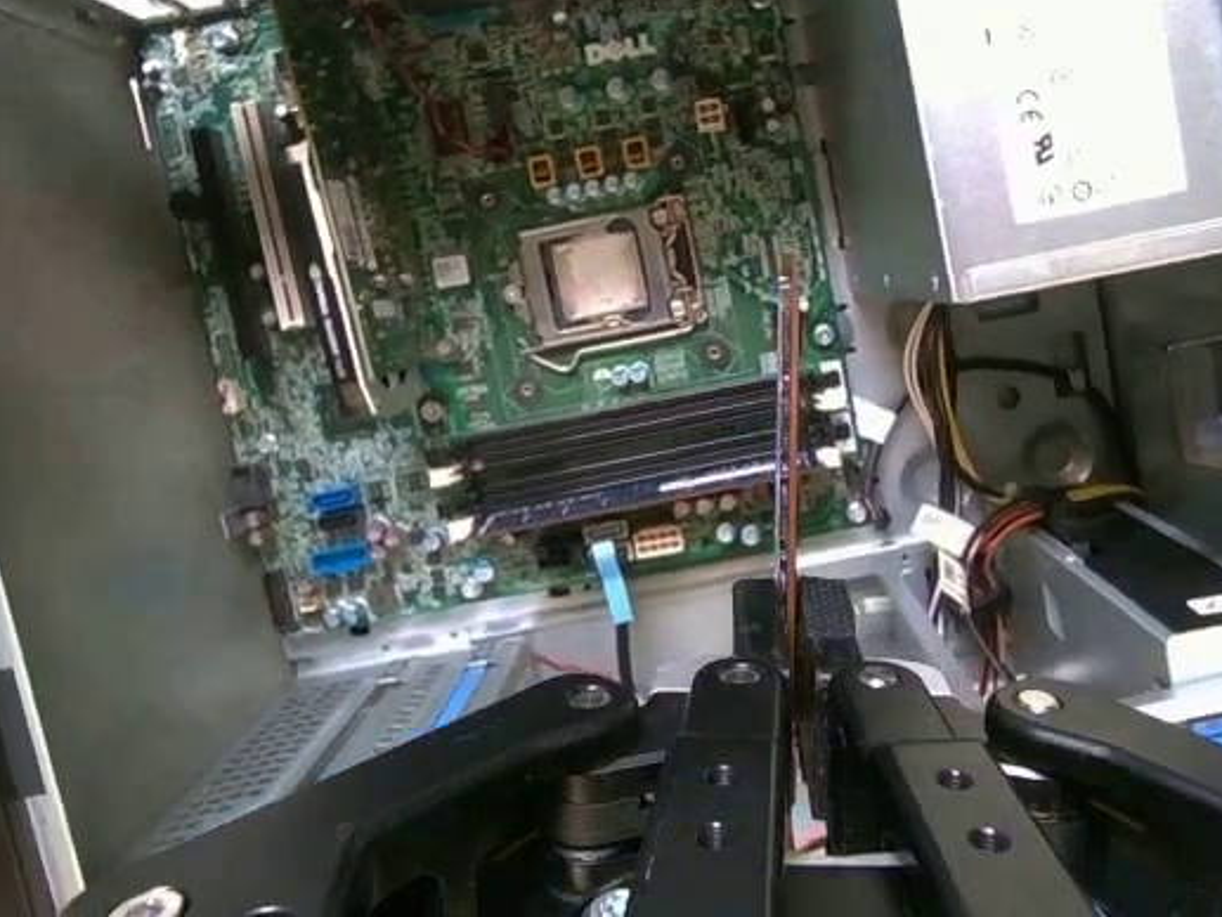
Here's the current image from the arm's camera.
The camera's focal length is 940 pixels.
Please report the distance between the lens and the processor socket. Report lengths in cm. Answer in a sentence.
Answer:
The depth is 36.1 centimeters.
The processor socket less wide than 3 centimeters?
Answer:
no
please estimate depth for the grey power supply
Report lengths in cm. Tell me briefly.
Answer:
Somewhere near 22.1 centimeters.
